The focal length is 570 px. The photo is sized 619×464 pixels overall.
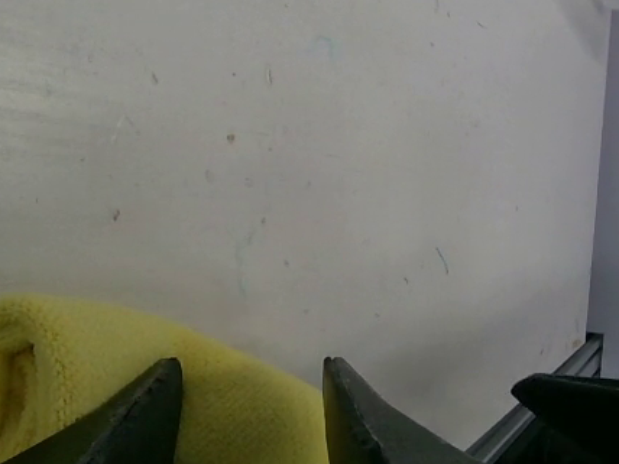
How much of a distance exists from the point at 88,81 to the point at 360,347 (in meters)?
0.166

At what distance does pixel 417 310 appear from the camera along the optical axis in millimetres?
302

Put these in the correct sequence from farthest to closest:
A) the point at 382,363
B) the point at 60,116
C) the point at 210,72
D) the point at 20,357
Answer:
the point at 382,363 → the point at 210,72 → the point at 60,116 → the point at 20,357

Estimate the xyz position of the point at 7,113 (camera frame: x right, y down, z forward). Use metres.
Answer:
(-0.068, -0.027, 0.126)

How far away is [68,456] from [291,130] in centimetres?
15.0

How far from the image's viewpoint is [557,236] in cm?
53.7

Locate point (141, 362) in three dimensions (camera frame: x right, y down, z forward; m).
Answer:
(-0.039, 0.030, 0.127)

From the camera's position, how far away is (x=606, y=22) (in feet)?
2.107

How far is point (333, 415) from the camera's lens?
0.385 ft

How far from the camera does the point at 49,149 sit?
134 millimetres

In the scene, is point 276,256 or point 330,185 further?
point 330,185

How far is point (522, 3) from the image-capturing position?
41.1 cm

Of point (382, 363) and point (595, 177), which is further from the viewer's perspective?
point (595, 177)

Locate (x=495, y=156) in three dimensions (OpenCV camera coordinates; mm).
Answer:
(124, -50, 386)

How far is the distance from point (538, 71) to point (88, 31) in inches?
15.53

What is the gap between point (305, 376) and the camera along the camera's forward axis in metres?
0.223

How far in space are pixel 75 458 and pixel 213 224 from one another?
0.106 metres

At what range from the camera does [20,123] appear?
128 mm

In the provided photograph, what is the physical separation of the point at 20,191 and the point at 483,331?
0.331 m

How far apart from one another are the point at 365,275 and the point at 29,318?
17.0 centimetres

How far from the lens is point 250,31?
0.622ft

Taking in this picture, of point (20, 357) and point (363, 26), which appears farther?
point (363, 26)

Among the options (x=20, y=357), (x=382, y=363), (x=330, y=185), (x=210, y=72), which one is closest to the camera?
(x=20, y=357)
